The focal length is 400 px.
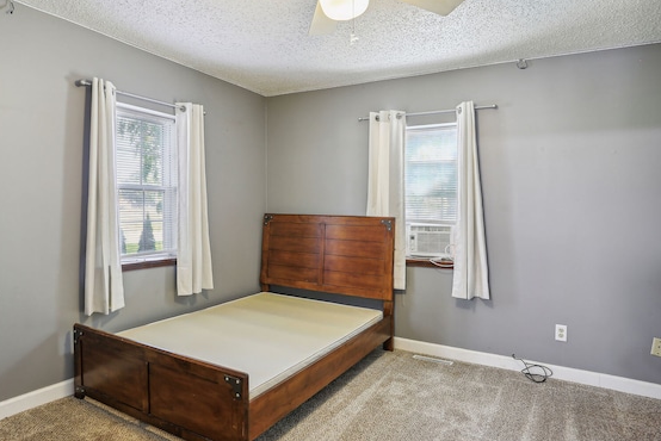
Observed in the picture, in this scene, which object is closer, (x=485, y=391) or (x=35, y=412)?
(x=35, y=412)

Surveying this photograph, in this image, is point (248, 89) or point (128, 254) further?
point (248, 89)

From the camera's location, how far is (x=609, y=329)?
2875mm

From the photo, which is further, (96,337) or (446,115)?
(446,115)

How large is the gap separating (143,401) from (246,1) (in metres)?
2.32

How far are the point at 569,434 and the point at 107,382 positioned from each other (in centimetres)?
270

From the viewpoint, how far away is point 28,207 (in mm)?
2378

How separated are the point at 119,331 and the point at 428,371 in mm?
2298

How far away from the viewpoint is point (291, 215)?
3.99 meters

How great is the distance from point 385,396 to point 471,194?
163 centimetres

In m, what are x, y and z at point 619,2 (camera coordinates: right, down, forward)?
(1.61, -1.21, 2.26)

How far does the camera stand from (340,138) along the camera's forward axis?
386cm

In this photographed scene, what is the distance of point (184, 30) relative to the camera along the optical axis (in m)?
2.65

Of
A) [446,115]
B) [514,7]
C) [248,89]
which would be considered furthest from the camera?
[248,89]

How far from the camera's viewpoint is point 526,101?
310 centimetres

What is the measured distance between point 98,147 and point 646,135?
3.63 m

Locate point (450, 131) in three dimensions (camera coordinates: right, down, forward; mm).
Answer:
(1014, -752, 3416)

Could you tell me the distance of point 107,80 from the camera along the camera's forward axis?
109 inches

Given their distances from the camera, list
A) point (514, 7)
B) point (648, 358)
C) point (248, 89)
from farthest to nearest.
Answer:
1. point (248, 89)
2. point (648, 358)
3. point (514, 7)

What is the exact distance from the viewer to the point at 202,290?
11.2ft

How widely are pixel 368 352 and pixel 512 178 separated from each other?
69.5 inches

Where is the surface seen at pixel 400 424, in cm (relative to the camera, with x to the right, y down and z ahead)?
(41, 119, 236)

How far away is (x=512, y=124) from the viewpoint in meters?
3.14
